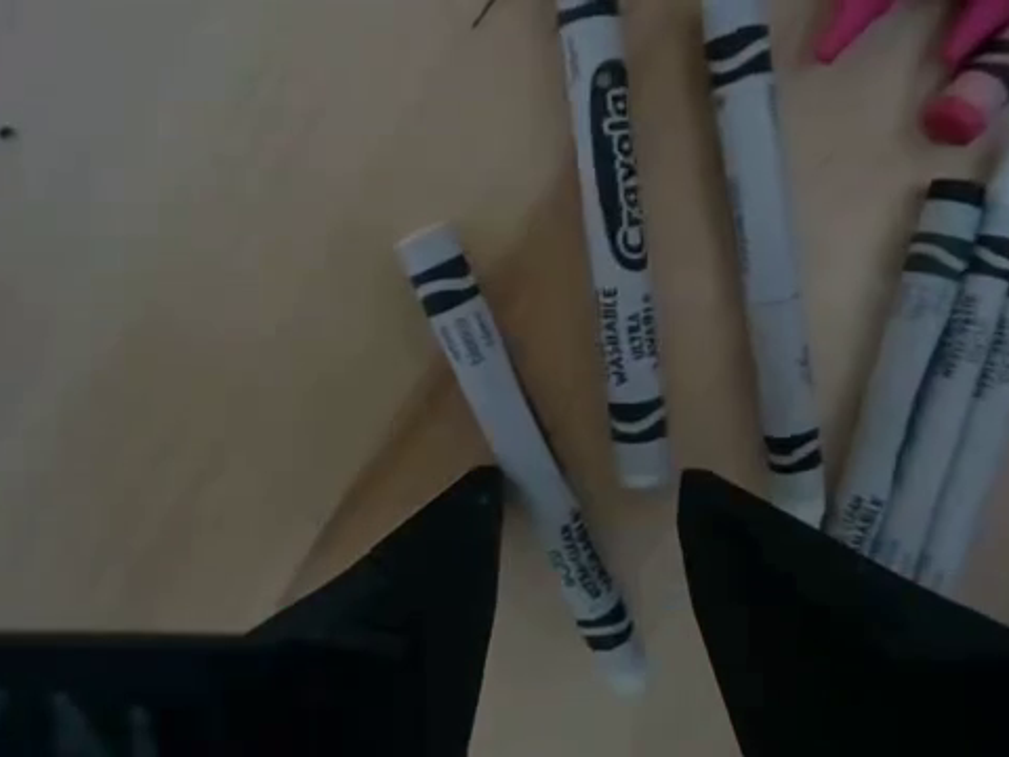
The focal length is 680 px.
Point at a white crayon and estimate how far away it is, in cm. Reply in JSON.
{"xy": [455, 305], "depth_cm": 10.0}
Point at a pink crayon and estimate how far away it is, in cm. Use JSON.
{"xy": [1005, 62], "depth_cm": 10.2}
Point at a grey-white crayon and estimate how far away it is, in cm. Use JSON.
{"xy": [745, 74], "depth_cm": 9.6}
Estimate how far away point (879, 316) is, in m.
0.111
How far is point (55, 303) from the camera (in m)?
0.096
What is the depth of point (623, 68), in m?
0.097
